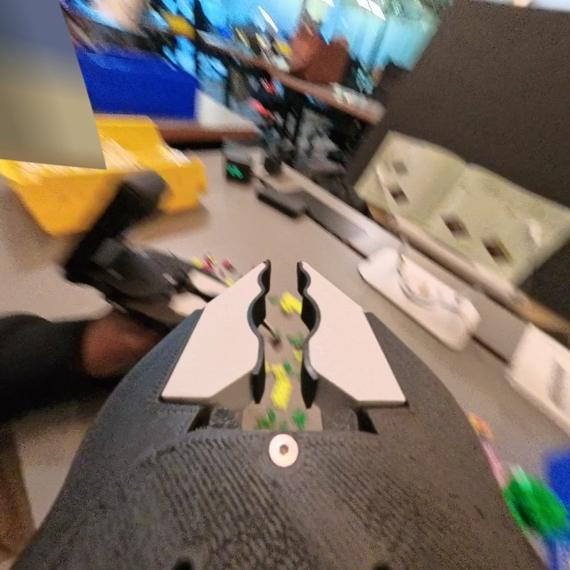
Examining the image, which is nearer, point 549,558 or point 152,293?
point 152,293

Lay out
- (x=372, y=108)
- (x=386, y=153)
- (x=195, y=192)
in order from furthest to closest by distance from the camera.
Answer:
1. (x=372, y=108)
2. (x=195, y=192)
3. (x=386, y=153)

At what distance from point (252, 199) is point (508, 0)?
51.2 centimetres

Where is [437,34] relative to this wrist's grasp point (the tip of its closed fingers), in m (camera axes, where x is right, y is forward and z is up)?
(0.232, 0.212, 0.368)

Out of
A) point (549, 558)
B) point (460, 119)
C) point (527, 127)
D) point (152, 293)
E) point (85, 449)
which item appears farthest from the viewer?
point (460, 119)

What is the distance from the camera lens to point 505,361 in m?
0.43

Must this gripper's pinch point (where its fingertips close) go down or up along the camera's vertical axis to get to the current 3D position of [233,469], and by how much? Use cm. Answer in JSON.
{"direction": "down", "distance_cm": 5.1}

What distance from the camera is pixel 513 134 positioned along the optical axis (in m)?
0.32

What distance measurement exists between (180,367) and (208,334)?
0.56 inches

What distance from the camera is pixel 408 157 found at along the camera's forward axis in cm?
38.8

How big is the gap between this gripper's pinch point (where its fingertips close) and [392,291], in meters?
0.40

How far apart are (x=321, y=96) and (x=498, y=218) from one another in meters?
1.84

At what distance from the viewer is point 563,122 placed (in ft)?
0.96

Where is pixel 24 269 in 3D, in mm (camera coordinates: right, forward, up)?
(-367, 337, 22)

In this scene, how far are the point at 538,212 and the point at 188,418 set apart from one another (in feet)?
1.48

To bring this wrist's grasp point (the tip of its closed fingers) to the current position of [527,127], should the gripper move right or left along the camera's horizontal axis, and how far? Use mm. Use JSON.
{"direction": "right", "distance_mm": 315}

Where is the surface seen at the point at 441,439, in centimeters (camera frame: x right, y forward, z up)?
(3.6, 5.5, -3.6)

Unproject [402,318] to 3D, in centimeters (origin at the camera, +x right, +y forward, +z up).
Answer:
(21.8, 44.6, -6.3)

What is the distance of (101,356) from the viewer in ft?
0.70

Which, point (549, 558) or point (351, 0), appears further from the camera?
point (351, 0)

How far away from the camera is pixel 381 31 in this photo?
4070 mm

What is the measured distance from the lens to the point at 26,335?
218 millimetres

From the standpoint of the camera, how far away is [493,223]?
334 millimetres

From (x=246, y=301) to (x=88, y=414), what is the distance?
267mm

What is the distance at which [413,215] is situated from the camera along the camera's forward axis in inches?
15.09

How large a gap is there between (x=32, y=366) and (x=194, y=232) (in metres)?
0.33

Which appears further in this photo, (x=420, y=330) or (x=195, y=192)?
(x=195, y=192)
